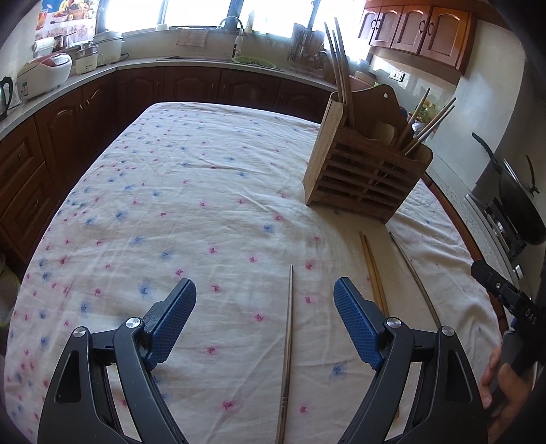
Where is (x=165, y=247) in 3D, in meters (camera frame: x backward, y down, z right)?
(-0.185, 0.022, -0.093)

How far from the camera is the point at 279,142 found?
0.39 meters

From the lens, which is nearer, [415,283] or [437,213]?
[415,283]

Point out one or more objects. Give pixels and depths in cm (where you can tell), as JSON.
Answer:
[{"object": "metal chopstick", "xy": [287, 342], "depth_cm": 15.2}, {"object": "slatted wooden utensil holder", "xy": [367, 171], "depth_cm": 23.1}, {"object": "stove", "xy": [498, 226]}, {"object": "rice cooker", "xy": [44, 75]}]

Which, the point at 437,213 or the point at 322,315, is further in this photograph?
the point at 437,213

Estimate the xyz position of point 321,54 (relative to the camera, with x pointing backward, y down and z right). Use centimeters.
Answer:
(-113.5, -125.2, 43.7)

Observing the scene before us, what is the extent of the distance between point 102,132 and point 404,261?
150.6cm

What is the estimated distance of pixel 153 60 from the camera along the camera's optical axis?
91.2cm

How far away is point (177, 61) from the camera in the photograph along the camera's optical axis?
2.876ft

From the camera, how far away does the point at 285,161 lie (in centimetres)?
34.2

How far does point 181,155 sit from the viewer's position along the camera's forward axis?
0.29 meters

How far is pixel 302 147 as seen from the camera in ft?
1.30

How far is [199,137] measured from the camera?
0.34m

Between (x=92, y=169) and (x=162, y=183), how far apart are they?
13.4 centimetres

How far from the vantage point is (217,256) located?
0.634 feet

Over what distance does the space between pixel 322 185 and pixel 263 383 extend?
22.3cm

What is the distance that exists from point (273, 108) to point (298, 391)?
135.5cm

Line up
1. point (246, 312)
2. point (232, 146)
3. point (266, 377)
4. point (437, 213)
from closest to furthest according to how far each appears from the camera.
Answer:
point (266, 377) → point (246, 312) → point (232, 146) → point (437, 213)
